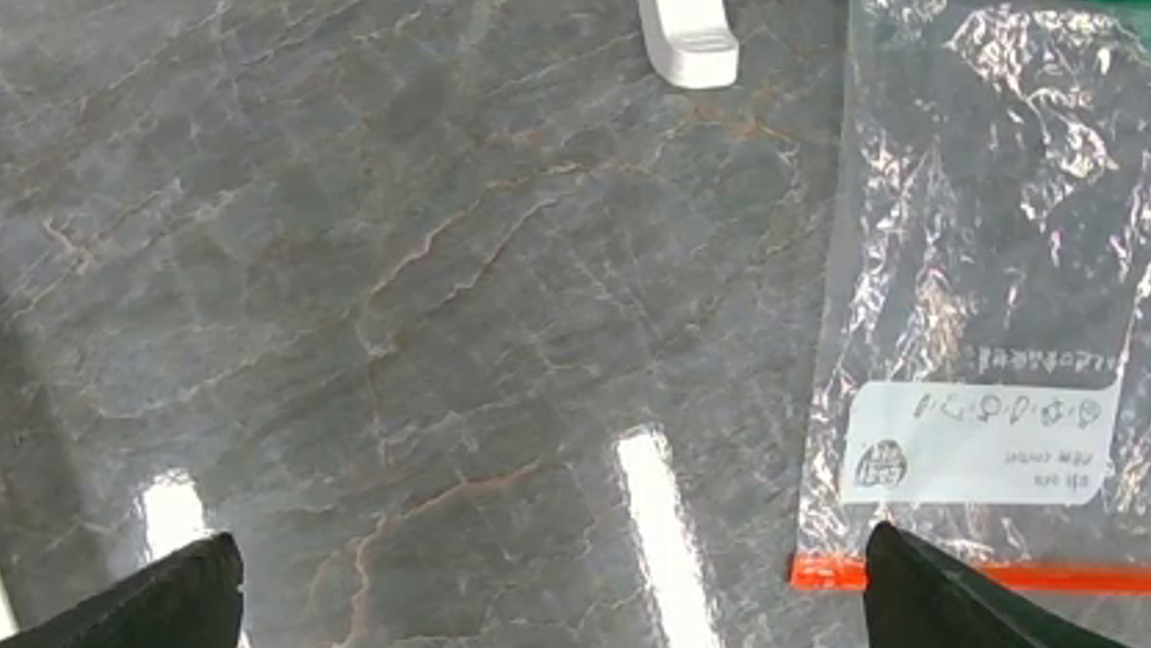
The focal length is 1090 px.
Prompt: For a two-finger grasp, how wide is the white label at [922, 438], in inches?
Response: Probably around 2.0 inches.

